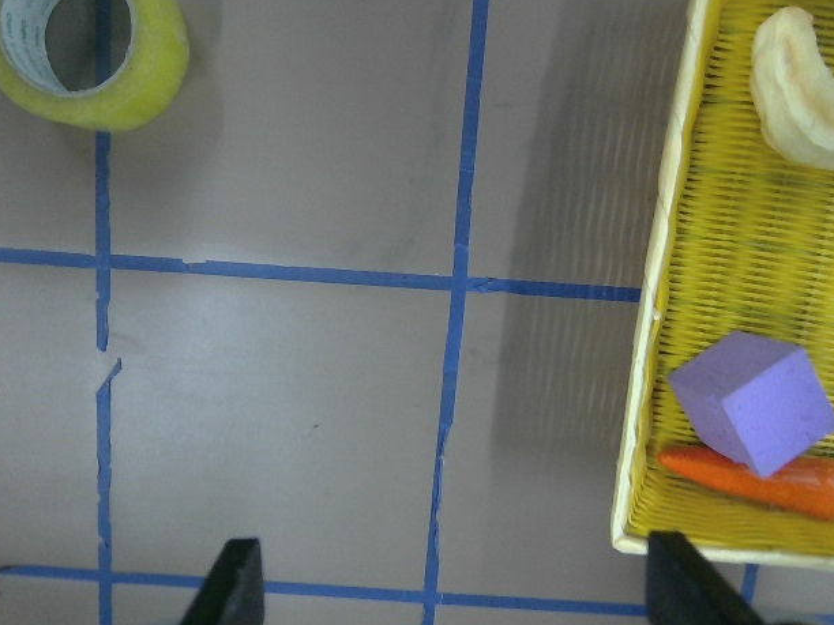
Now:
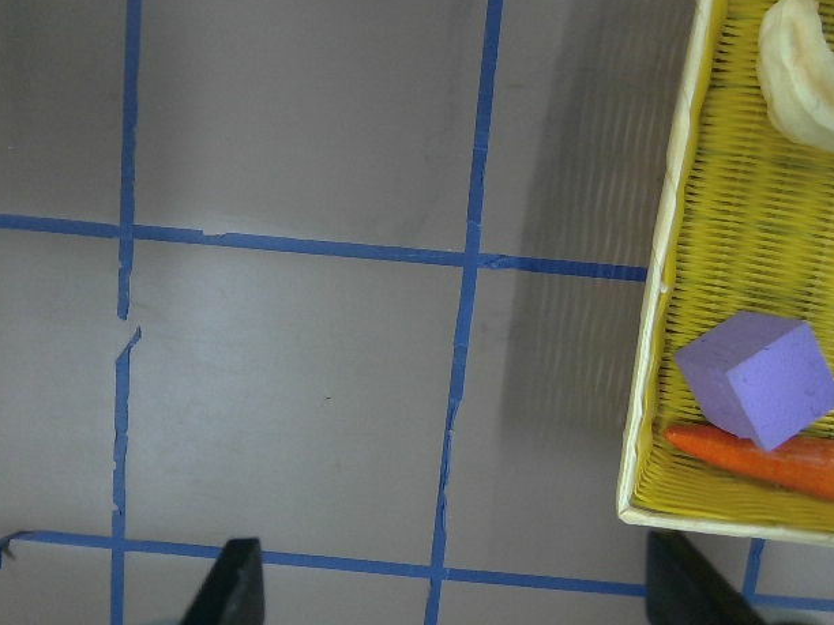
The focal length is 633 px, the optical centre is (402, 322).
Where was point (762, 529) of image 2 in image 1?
[758, 553]
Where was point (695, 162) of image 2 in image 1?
[687, 181]
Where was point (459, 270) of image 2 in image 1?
[447, 294]
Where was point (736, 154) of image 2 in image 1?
[729, 172]
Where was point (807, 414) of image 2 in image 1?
[803, 440]
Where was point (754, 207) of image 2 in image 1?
[748, 225]
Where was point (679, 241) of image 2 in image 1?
[671, 261]
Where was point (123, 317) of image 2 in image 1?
[102, 349]
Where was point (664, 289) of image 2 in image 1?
[656, 314]
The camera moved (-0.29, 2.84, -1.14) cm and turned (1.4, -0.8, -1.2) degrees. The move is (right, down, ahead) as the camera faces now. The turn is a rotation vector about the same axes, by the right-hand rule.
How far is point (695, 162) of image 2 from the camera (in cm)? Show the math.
Match in image 1: (687, 181)
Lens distortion: small
Corrected for the turn = (687, 181) rotated by (-1.4, 0.8, 1.2) degrees = (699, 202)
Disparity in y = 202 - 162 = 40 px
Pixels from centre = 202 - 322 = -120 px
Depth = (focal length * move down - pixels from centre * move ahead) / disparity = (633 * 2.84 - (-120) * (-1.14)) / 40 = (1797.72 - 136.8) / 40 = 1660.92 / 40 = 41.5 cm
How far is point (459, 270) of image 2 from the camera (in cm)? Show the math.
Match in image 1: (447, 294)
Lens distortion: small
Corrected for the turn = (447, 294) rotated by (-1.4, 0.8, 1.2) degrees = (456, 311)
Disparity in y = 311 - 270 = 41 px
Pixels from centre = 311 - 322 = -11 px
Depth = (focal length * move down - pixels from centre * move ahead) / disparity = (633 * 2.84 - (-11) * (-1.14)) / 41 = (1797.72 - 12.54) / 41 = 1785.18 / 41 = 43.5 cm
